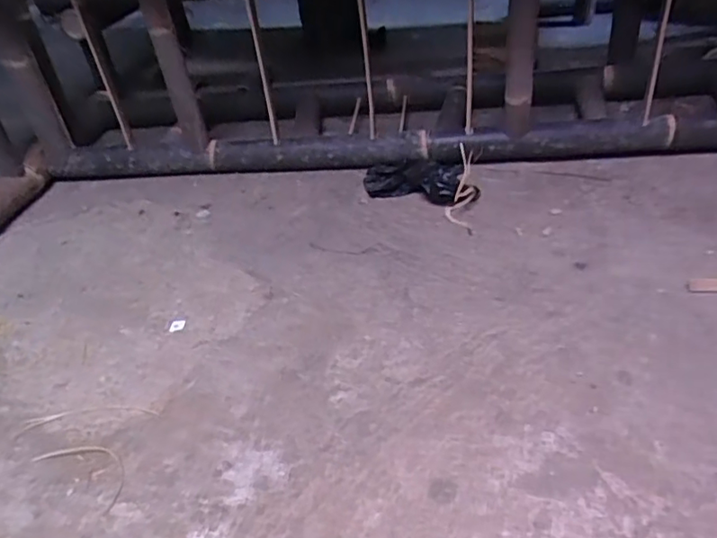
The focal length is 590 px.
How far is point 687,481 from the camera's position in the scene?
689 millimetres

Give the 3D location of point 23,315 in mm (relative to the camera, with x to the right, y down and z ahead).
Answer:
(-593, 82, 1067)

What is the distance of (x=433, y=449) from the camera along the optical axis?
75.9 cm

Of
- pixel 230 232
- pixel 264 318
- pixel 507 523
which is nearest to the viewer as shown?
pixel 507 523

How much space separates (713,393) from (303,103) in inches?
43.37

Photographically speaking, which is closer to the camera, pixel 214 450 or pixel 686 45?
pixel 214 450

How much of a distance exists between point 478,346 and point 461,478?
23.4 cm

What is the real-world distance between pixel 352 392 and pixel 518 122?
0.740m

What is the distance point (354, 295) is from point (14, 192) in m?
0.829

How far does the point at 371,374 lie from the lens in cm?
87.7

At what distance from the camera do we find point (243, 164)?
135.5cm

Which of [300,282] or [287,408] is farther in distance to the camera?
[300,282]

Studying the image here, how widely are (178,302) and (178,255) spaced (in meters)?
0.150

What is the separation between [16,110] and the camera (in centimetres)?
133.7

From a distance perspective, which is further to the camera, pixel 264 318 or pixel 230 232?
pixel 230 232

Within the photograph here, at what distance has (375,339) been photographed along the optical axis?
940 mm

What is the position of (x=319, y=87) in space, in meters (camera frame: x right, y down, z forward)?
(-0.094, -0.442, 1.452)

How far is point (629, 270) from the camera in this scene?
1.019 metres

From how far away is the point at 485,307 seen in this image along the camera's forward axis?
96.4cm

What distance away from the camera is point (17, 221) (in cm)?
135.5

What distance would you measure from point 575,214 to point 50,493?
991 mm

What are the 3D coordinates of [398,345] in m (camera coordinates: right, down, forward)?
(0.062, 0.118, 0.925)

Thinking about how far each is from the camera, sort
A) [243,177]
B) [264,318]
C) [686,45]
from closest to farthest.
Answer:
[264,318]
[243,177]
[686,45]
